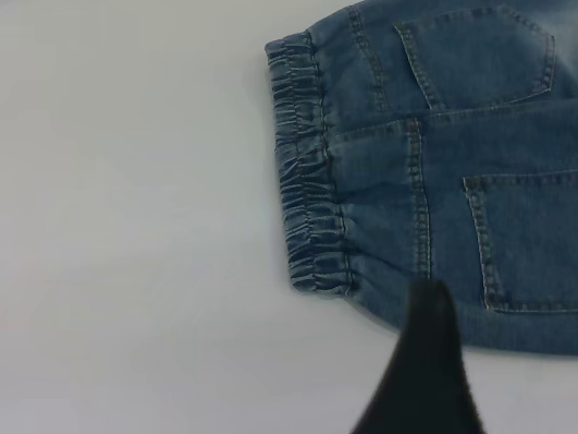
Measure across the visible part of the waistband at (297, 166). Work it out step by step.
True size ≈ 4.1 cm
Opposite edges: (279, 169), (331, 162)
Size in the image = sqrt((331 - 279)^2 + (169 - 162)^2) = 52 px
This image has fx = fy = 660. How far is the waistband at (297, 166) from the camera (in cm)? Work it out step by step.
Depth = focal length * true size / size in the image = 660 * 4.1 / 52 = 52.0 cm
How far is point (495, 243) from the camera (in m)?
0.49
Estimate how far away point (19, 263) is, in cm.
48.9
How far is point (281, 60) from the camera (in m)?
0.57
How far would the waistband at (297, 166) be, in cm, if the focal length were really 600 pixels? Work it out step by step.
Depth = focal length * true size / size in the image = 600 * 4.1 / 52 = 47.3 cm
